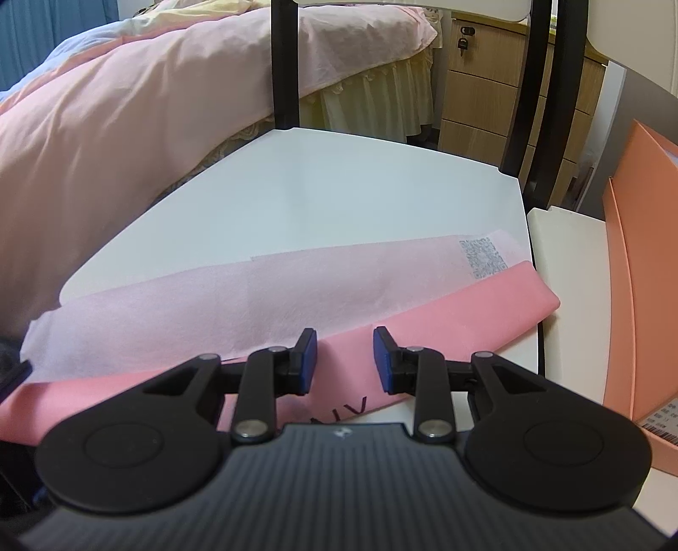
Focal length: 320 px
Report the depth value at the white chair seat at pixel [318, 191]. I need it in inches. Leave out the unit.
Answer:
11.6
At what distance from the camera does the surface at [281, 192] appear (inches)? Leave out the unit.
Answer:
11.6
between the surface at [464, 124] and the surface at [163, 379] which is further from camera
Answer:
surface at [464, 124]
